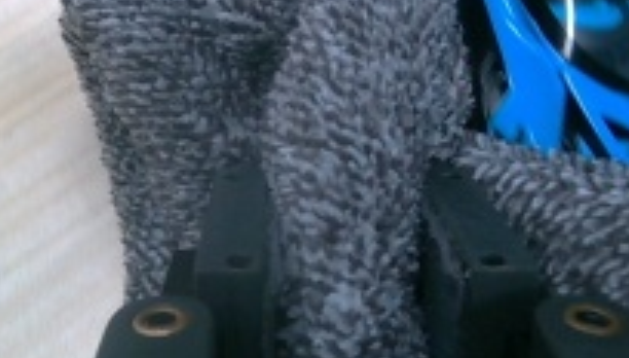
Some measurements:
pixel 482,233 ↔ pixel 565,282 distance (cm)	1.4
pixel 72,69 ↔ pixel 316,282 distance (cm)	9.3
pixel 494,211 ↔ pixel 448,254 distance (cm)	1.0
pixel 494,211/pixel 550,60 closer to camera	pixel 494,211
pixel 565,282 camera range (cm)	7.8
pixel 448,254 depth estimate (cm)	7.0
